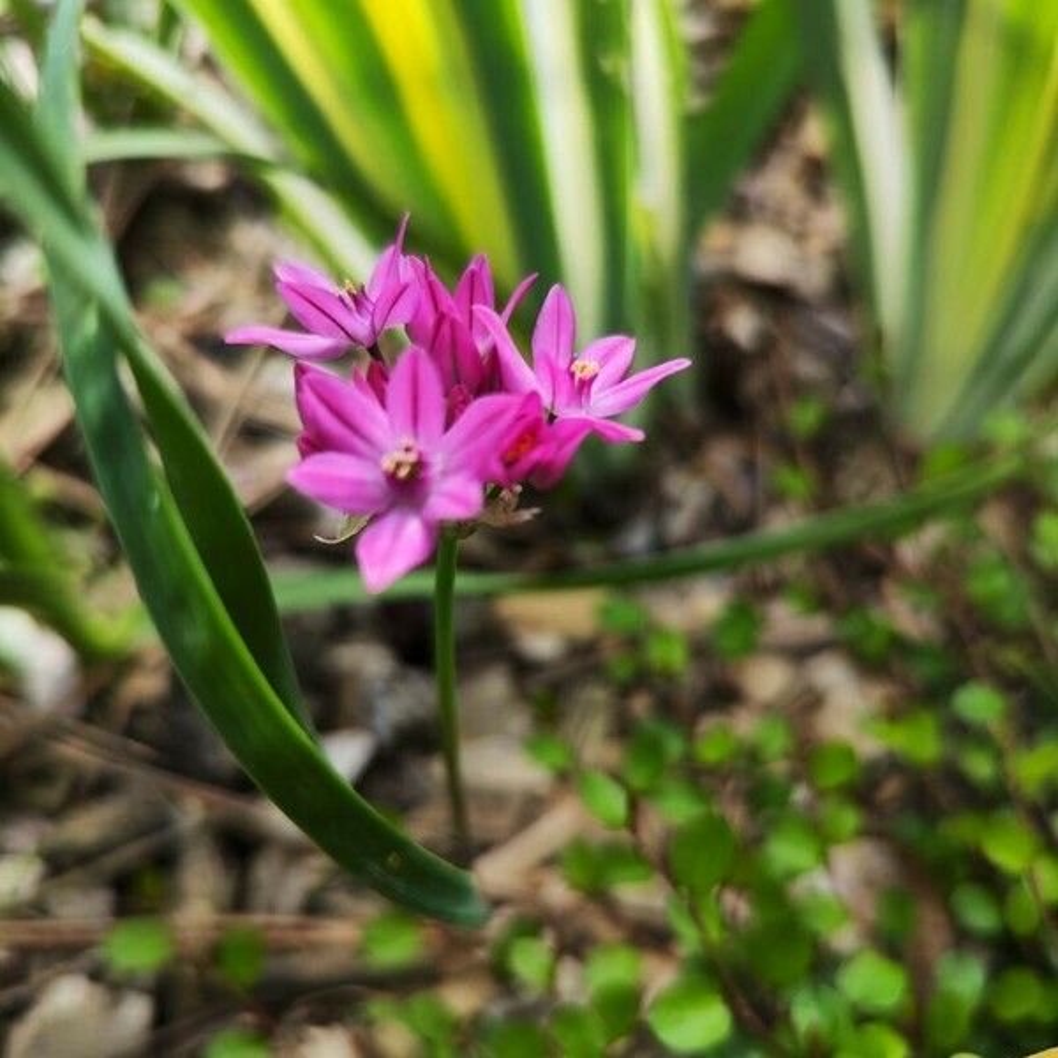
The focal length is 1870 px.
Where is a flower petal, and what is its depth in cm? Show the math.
Position in the image: (554, 348)
Endpoints: (552, 408), (556, 284)
Apparent span = √((556 − 552)² + (408 − 284)²) = 124 px
Real span ≈ 1.4 cm
Distance = focal length × real span ÷ apparent span = 1870 × 1.4 ÷ 124 = 21.1 cm
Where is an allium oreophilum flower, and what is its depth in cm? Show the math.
Position in the image: (438, 399)
Endpoints: (230, 342), (688, 364)
Apparent span = √((688 − 230)² + (364 − 342)²) = 459 px
Real span ≈ 5.0 cm
Distance = focal length × real span ÷ apparent span = 1870 × 5.0 ÷ 459 = 20.4 cm
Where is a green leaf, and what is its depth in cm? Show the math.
Position in the image: (686, 558)
Endpoints: (284, 610), (1025, 468)
Apparent span = √((1025 − 284)² + (610 − 468)²) = 754 px
Real span ≈ 11.3 cm
Distance = focal length × real span ÷ apparent span = 1870 × 11.3 ÷ 754 = 28.0 cm
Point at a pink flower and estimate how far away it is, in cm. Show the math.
Position in the image: (397, 459)
Endpoints: (298, 409), (482, 498)
Apparent span = √((482 − 298)² + (498 − 409)²) = 204 px
Real span ≈ 2.2 cm
Distance = focal length × real span ÷ apparent span = 1870 × 2.2 ÷ 204 = 20.2 cm
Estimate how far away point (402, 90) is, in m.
0.28
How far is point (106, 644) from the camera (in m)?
0.30
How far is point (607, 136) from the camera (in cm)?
28.0
